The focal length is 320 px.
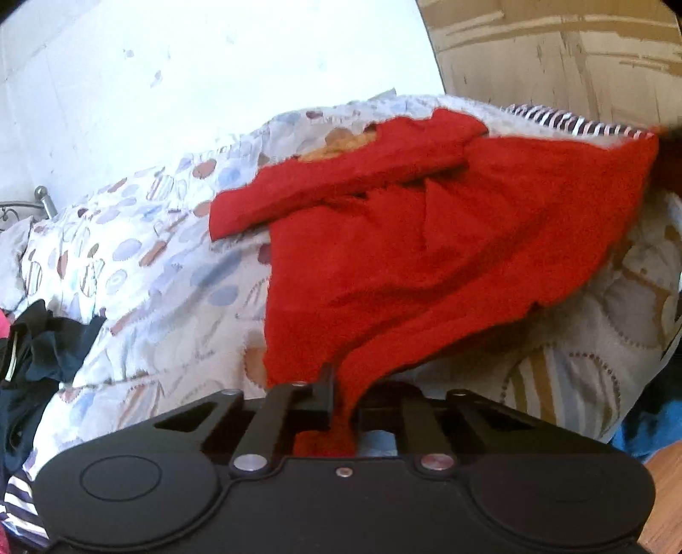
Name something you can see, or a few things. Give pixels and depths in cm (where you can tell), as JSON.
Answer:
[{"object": "striped fabric", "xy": [571, 122], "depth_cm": 52.0}, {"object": "red garment", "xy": [409, 239], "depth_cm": 22.4}, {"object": "dark navy garment", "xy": [46, 350]}, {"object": "bed", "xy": [140, 256], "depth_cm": 43.8}]

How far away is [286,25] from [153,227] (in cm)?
129.7

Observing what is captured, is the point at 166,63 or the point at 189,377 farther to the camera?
the point at 166,63

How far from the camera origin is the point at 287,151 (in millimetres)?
619

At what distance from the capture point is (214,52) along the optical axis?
108.5 cm

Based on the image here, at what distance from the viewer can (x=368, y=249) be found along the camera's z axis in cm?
22.7

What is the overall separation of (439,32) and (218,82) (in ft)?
3.60

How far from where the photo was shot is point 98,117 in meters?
1.06

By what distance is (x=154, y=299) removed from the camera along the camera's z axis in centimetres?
29.6

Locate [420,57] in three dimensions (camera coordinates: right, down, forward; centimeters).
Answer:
(38.9, -121.9, 127.4)

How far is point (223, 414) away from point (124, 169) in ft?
5.71

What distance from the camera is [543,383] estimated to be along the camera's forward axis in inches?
5.88

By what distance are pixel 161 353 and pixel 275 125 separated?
1.987ft

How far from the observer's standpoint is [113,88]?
1015 millimetres

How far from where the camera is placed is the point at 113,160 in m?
1.21

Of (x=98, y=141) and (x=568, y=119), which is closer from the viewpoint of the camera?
(x=568, y=119)

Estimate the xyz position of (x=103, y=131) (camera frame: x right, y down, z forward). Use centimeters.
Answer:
(-123.1, -83.2, 111.3)

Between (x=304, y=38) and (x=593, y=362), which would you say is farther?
(x=304, y=38)
